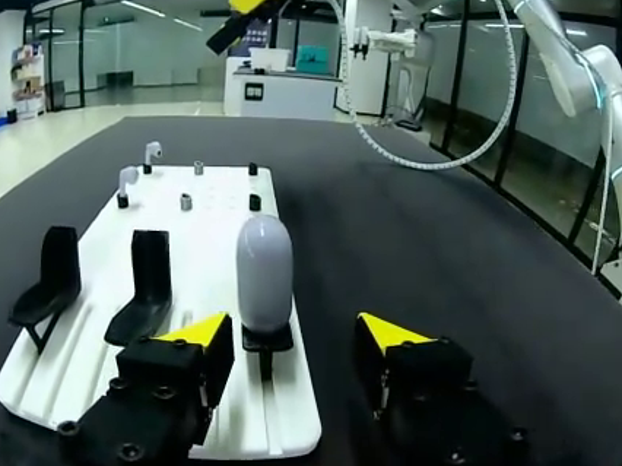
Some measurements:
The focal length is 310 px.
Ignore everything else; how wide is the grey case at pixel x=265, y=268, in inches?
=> 0.8 in
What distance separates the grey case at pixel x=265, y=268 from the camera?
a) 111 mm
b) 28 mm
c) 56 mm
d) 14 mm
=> a
